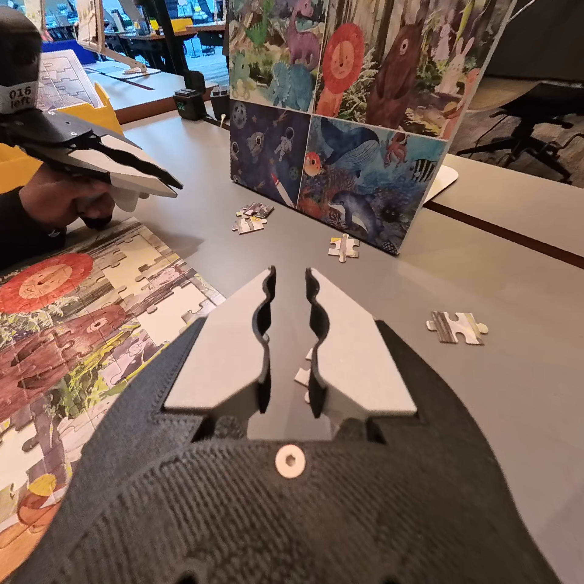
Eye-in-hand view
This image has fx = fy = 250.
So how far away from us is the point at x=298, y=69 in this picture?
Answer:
about 0.270 m
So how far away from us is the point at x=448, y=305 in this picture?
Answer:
about 0.229 m
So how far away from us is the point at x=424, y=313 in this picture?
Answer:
about 0.225 m
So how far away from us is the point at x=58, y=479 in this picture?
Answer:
about 0.160 m
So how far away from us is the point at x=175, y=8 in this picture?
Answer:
about 3.742 m
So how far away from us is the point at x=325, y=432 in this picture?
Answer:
about 0.168 m
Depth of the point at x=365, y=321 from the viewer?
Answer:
about 0.093 m
